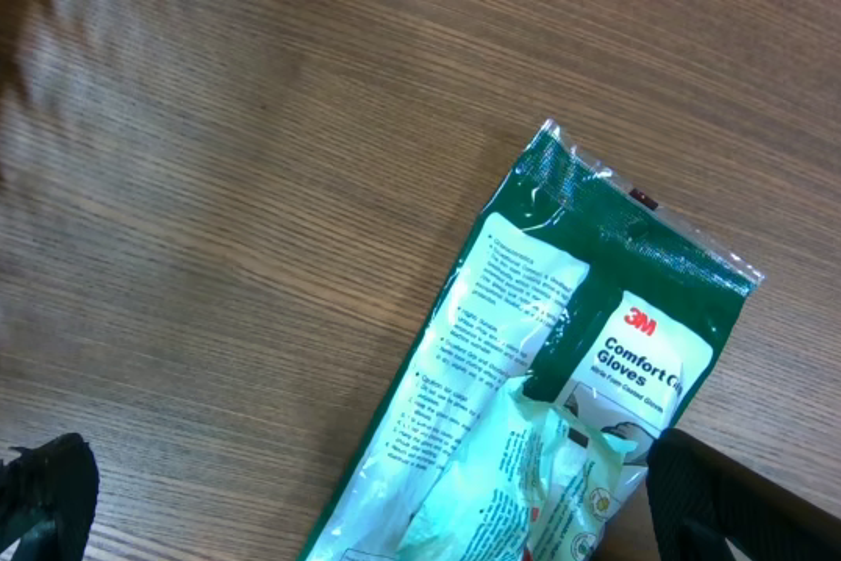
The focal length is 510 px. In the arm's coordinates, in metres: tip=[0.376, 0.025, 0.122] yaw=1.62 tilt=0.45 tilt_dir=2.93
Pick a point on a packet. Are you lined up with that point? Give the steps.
Packet: at (590, 302)
Where the gripper would land: (345, 349)
Error right in the image ≈ 0.110 m
Error up in the image ≈ 0.023 m
Image right, in the arm's axes = (cos(yaw), sin(yaw)) = (cos(1.62), sin(1.62)) = (-0.049, 0.999)
Image up, in the arm's axes = (-sin(yaw), cos(yaw)) = (-0.999, -0.049)
Move = error right * image right + error up * image up = 0.110 * (-0.049, 0.999) + 0.023 * (-0.999, -0.049) = (-0.028, 0.109) m
Goal = tip + move = (0.376, 0.025) + (-0.028, 0.109) = (0.348, 0.134) m
Length of the move = sqrt((-0.028)^2 + 0.109^2) = 0.113 m
Lined up (within 0.02 m)? 0.113 >= 0.02, so no
